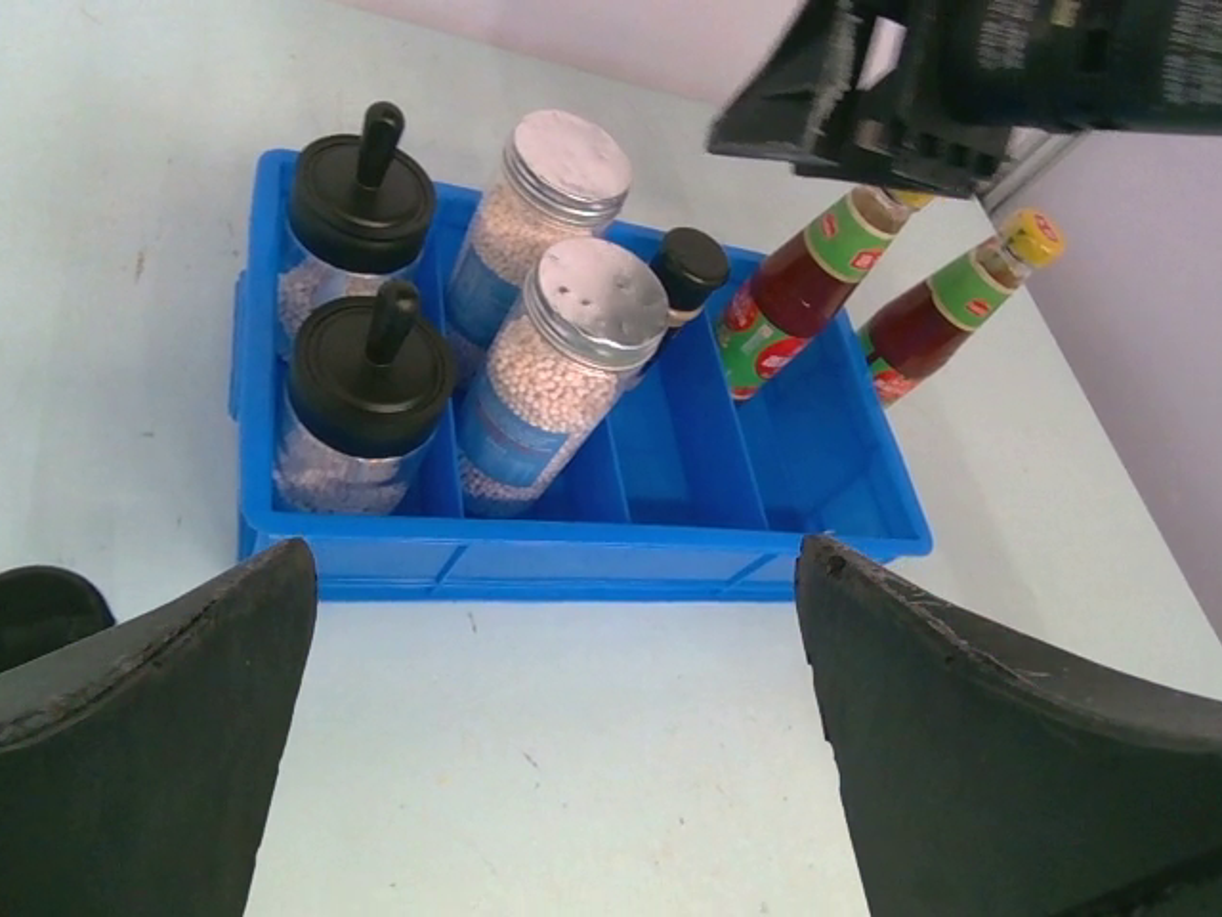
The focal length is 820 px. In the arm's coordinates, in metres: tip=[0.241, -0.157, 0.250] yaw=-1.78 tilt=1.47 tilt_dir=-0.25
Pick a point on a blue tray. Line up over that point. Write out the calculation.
Blue tray: at (686, 501)
Spot straight below the gripper: (318, 801)
Error right in the picture ≈ 0.184 m
Error up in the picture ≈ 0.179 m
Picture right, in the arm's axes = (cos(yaw), sin(yaw)) = (cos(-1.78), sin(-1.78)) = (-0.208, -0.978)
Picture up, in the arm's axes = (-sin(yaw), cos(yaw)) = (0.978, -0.208)
Move = error right × picture right + error up × picture up = 0.184 × (-0.208, -0.978) + 0.179 × (0.978, -0.208) = (0.137, -0.217) m
New position = tip + move = (0.241, -0.157) + (0.137, -0.217) = (0.378, -0.374) m
Length of the move = √(0.137² + (-0.217)²) = 0.257 m
Lined up before moving (within 0.02 m)? 0.257 ≥ 0.02, so no
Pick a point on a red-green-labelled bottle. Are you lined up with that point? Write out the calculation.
Red-green-labelled bottle: at (787, 304)
Spot straight below the gripper: (318, 801)
Error right in the picture ≈ 0.196 m
Error up in the picture ≈ 0.255 m
Picture right, in the arm's axes = (cos(yaw), sin(yaw)) = (cos(-1.78), sin(-1.78)) = (-0.208, -0.978)
Picture up, in the arm's axes = (-sin(yaw), cos(yaw)) = (0.978, -0.208)
Move = error right × picture right + error up × picture up = 0.196 × (-0.208, -0.978) + 0.255 × (0.978, -0.208) = (0.209, -0.245) m
New position = tip + move = (0.241, -0.157) + (0.209, -0.245) = (0.450, -0.402) m
Length of the move = √(0.209² + (-0.245)²) = 0.322 m
Lined up (within 0.02 m)? 0.322 ≥ 0.02, so no
